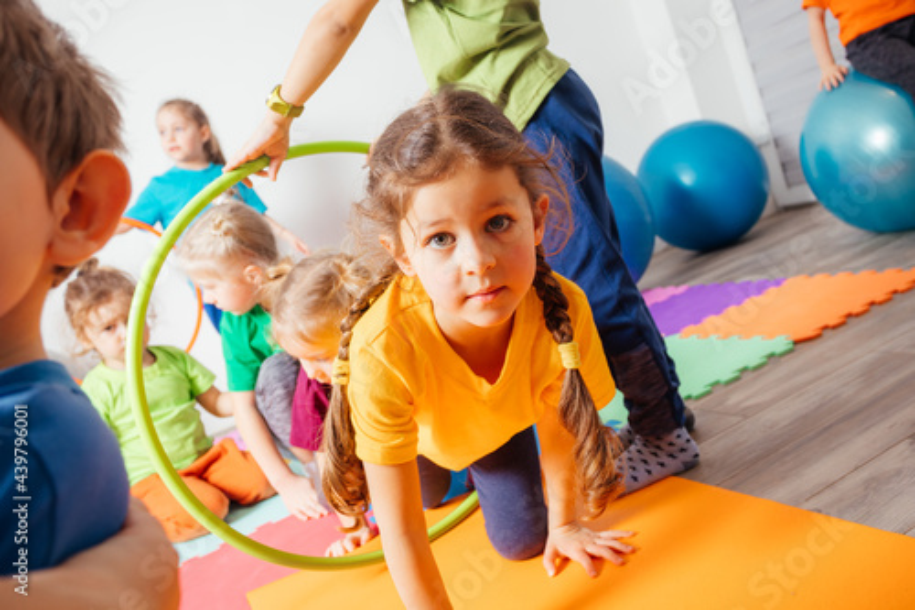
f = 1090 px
Which is closest to the camera between the purple foam mat at (703, 303) and the green hula hoop at (141, 391)?
the green hula hoop
Pixel (868, 151) is less than 1.2m from camera, true?
no
distance the girl in yellow t-shirt at (471, 350) and the green foam mat at (707, 365)
around 0.89m
